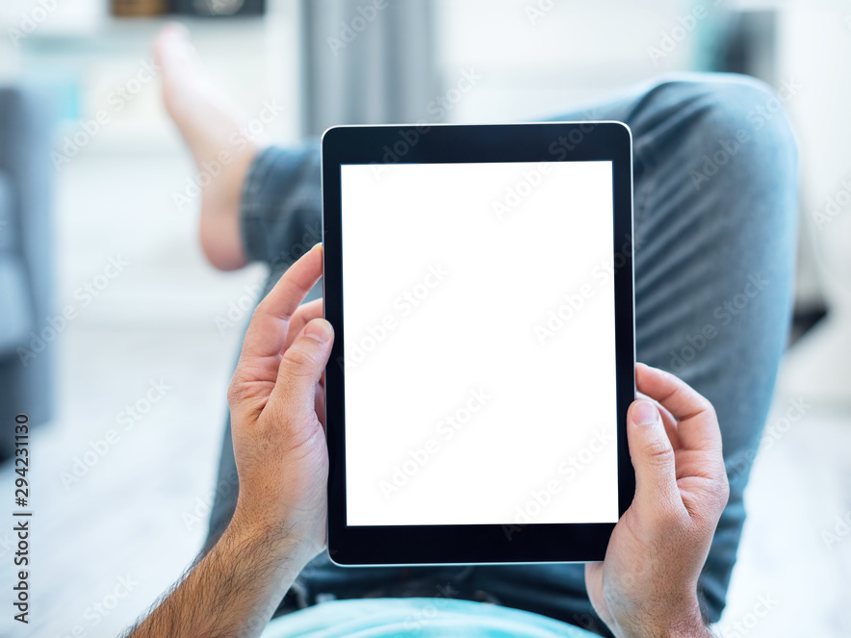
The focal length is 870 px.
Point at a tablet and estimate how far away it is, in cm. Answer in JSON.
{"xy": [477, 341], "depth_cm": 47.6}
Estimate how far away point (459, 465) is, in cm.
47.7
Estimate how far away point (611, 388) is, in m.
0.472
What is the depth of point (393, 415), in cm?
47.5
